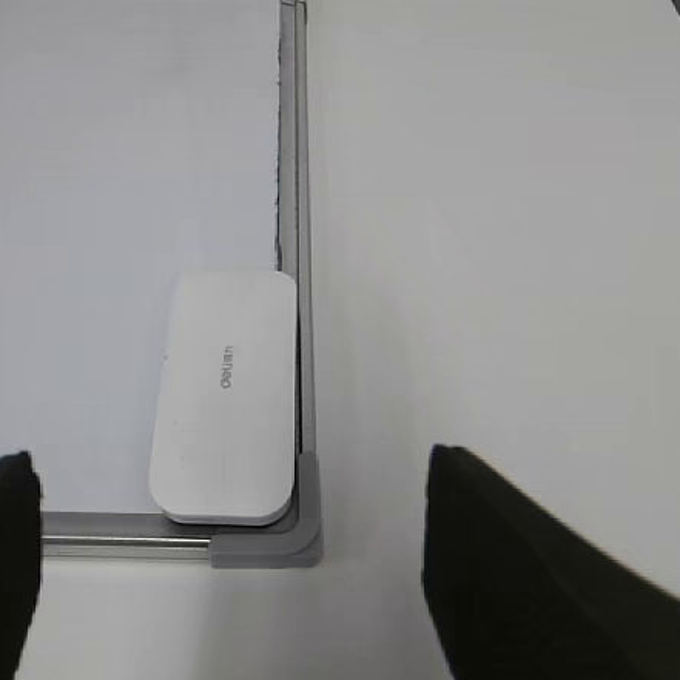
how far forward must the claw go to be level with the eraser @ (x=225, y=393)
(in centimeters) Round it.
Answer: 19
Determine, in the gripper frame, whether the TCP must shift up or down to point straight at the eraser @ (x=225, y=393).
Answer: down
